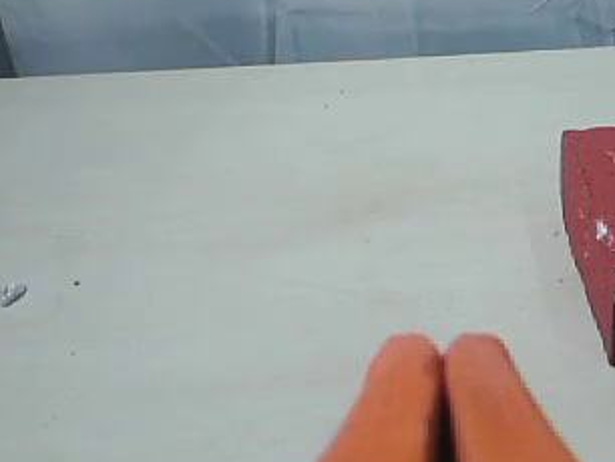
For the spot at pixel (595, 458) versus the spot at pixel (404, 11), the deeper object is the spot at pixel (404, 11).
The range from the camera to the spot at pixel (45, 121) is 0.658 metres.
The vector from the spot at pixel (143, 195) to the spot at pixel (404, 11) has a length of 0.267 metres.
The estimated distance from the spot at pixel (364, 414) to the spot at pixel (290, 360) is 0.333 metres.
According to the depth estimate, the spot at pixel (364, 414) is 0.097 metres from the camera.
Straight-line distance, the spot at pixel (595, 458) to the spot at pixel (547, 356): 0.057 metres.
